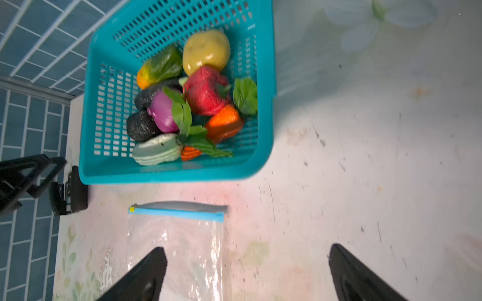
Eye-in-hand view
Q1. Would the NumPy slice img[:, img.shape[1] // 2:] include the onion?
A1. No.

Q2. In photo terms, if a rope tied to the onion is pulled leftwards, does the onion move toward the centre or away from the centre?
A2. Away from the centre.

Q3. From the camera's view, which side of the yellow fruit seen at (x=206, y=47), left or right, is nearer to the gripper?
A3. Right.

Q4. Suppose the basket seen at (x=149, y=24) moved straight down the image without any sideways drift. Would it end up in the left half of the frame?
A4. Yes.

